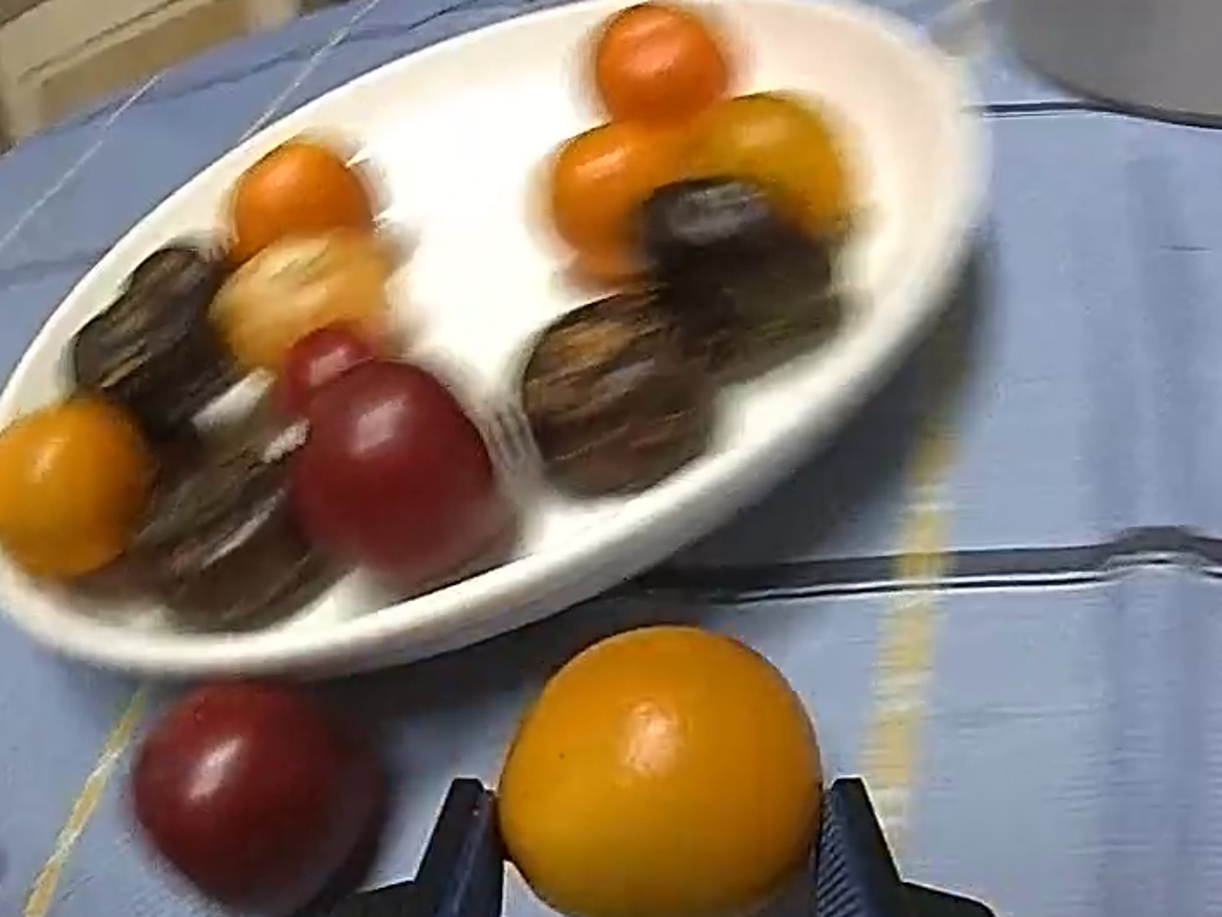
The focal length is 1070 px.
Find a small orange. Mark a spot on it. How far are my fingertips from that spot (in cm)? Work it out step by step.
Where the fingertips would meet: pixel (670, 835), depth ≈ 12.9 cm
Small orange: pixel (658, 779), depth ≈ 11.1 cm
Ahead = object depth − fingertip depth = 11.1 − 12.9 = -1.8 cm
Right of the fingertips ≈ -0.1 cm
Down from the fingertips ≈ -1.1 cm
Total distance = √(ahead² + right² + down²) = √((-1.8)² + (-0.1)² + (-1.1)²) = 2.1 cm
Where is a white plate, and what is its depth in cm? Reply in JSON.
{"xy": [458, 125], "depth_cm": 32.4}
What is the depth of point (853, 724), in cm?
16.5
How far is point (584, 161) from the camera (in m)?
0.231
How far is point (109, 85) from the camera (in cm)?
113.2
